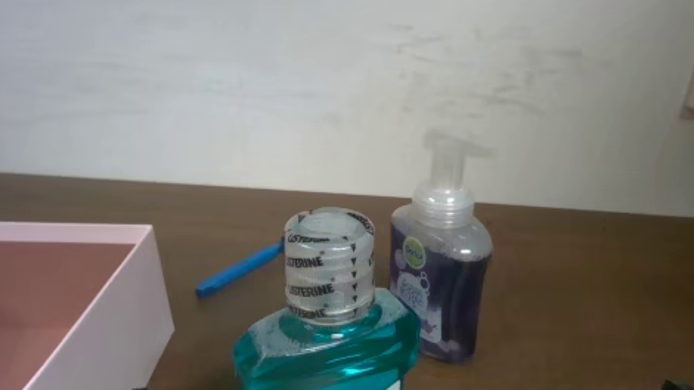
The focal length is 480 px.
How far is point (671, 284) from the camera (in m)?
0.468
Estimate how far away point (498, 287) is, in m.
0.449
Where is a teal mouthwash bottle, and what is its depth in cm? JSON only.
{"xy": [325, 353], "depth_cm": 17.3}
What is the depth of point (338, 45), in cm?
54.5
